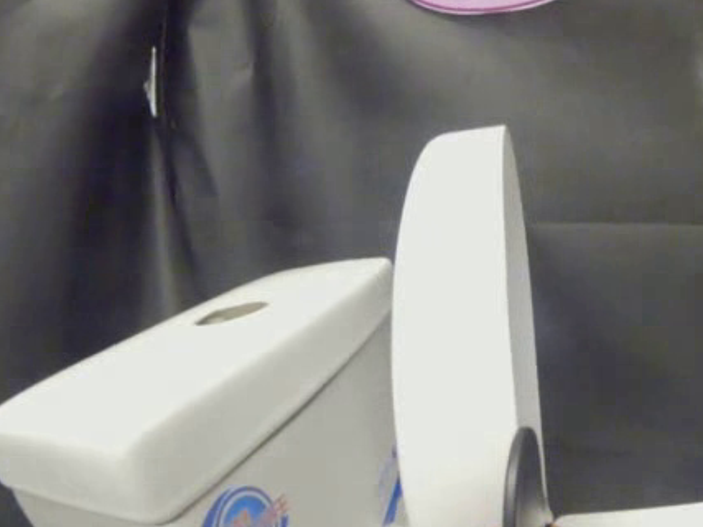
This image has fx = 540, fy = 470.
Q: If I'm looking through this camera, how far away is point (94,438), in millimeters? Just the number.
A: 166
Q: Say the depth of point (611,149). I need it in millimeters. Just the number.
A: 613
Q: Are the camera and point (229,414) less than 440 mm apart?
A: Yes
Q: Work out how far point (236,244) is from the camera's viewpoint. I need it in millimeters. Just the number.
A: 670
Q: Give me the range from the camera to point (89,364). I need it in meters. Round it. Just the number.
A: 0.27
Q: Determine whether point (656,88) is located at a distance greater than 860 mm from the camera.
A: No
